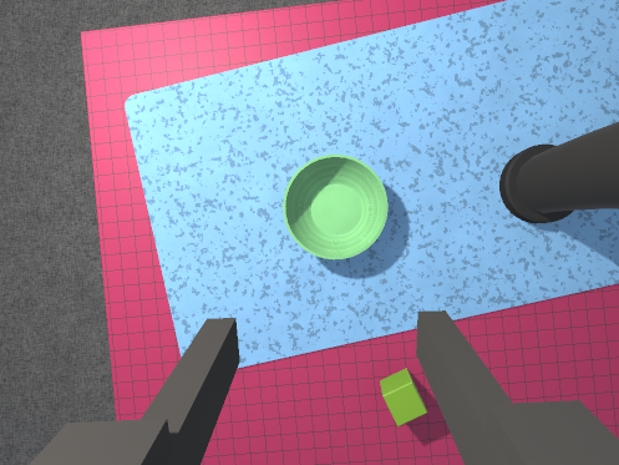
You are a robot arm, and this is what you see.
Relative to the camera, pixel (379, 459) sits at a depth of 17 inches.
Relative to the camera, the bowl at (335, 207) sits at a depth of 17 inches.
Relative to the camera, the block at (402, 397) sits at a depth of 15 inches.
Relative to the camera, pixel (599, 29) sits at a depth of 16 inches.
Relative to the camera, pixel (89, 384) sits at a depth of 44 inches.
